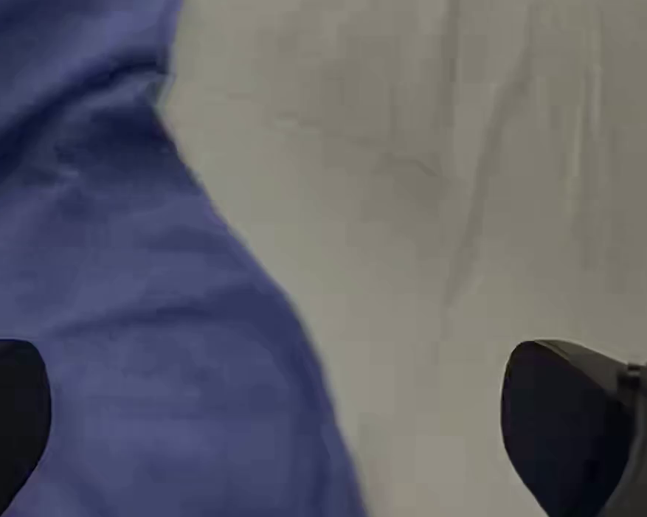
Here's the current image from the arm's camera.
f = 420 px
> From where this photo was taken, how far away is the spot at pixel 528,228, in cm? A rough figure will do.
Its depth is about 22 cm.
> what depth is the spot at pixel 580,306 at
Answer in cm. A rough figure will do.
23 cm.
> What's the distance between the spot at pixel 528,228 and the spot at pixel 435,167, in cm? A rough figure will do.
About 7 cm apart.
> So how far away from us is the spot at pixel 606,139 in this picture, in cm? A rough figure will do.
Depth: 27 cm.
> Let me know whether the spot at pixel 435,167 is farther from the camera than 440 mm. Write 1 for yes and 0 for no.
0
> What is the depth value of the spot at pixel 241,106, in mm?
About 176 mm from the camera.
